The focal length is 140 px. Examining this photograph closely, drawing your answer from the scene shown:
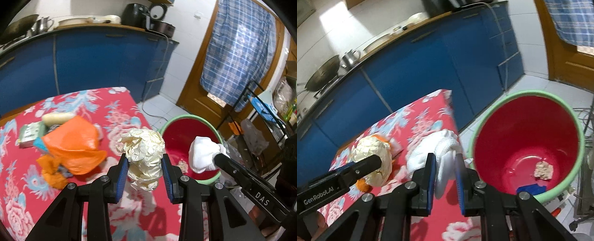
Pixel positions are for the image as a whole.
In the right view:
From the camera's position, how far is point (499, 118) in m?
0.345

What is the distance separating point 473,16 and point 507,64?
0.526 m

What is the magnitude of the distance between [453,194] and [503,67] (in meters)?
1.155

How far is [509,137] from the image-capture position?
391mm

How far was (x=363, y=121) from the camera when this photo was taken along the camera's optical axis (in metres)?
0.683

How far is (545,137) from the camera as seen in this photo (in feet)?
1.140

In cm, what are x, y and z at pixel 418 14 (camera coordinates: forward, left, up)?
(83.6, 20.0, 78.2)

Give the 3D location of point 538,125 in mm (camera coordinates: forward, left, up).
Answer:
(335, -257, -13)

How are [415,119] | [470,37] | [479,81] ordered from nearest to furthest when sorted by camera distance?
[415,119] < [470,37] < [479,81]

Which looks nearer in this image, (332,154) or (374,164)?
(374,164)

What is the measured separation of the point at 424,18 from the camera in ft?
2.821

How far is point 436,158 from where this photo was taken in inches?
4.59

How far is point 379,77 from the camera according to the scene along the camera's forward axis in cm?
65.1

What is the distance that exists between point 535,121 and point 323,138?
0.942m

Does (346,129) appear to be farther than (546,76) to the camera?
No

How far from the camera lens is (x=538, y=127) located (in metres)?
0.341

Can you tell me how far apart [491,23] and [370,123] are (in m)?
1.084
